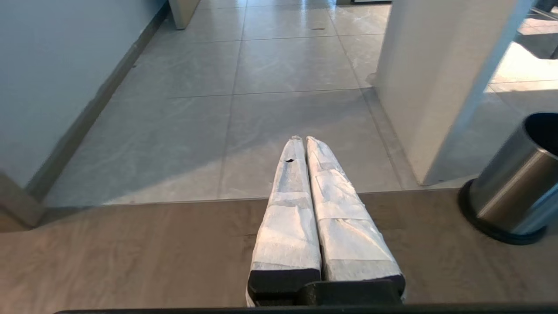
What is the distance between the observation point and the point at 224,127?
1206 millimetres

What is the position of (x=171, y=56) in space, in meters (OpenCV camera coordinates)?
(-0.634, -0.632, 1.683)

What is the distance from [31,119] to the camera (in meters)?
0.96

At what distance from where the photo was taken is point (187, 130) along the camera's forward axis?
119.9cm

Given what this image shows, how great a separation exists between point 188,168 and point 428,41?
898 millimetres

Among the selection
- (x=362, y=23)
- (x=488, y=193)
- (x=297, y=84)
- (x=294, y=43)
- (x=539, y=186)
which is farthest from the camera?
(x=362, y=23)

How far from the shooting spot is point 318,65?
154.9 centimetres

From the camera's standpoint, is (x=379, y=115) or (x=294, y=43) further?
(x=294, y=43)

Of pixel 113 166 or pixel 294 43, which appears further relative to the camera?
pixel 294 43

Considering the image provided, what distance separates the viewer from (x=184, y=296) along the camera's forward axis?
73.7cm

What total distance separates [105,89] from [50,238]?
0.78m

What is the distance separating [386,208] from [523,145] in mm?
384

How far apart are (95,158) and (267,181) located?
68.6cm

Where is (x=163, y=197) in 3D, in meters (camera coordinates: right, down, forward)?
(-0.385, 0.119, 0.959)

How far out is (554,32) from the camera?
68.61 inches

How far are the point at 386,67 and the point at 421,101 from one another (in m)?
0.36

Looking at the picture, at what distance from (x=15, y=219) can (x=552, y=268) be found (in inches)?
60.01

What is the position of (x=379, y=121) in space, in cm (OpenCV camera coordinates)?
(43.0, -17.0, 119.7)

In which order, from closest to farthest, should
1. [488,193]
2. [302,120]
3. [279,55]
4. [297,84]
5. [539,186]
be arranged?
[539,186]
[488,193]
[302,120]
[297,84]
[279,55]

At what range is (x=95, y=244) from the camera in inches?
33.33

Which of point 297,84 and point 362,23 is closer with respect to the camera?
point 297,84

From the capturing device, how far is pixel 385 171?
3.291ft

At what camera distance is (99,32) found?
1347 mm
